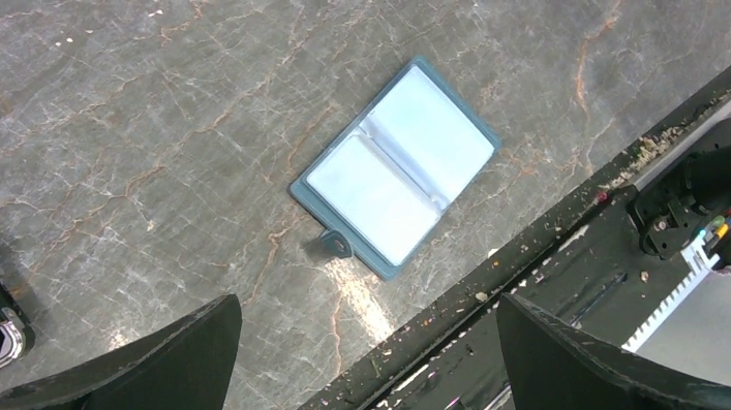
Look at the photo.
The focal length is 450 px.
Distance, please: fingertips to the card holder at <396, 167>. Roughly is fine.
216 mm
Distance, please: fingertips to the black rail. Roughly is fine.
238 mm
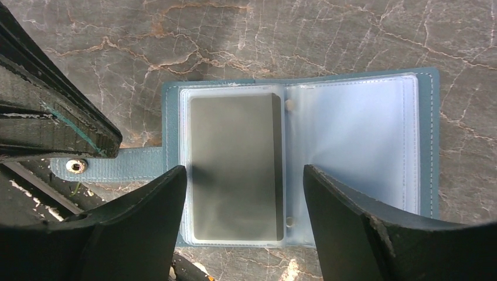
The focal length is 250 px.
Distance, please: fingertips to the teal-blue card holder at <351, 146>. Roughly is fine.
63 mm
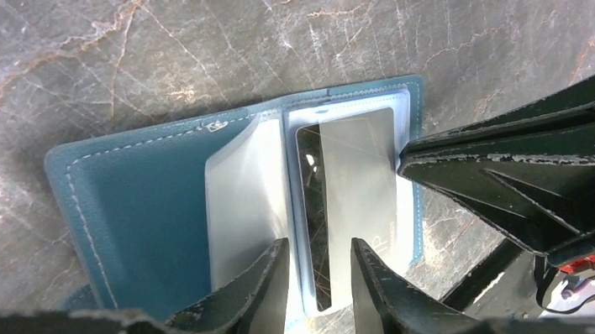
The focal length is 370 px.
Distance, please: fingertips to the card holder at <138, 201>. Roughly is fine.
69 mm
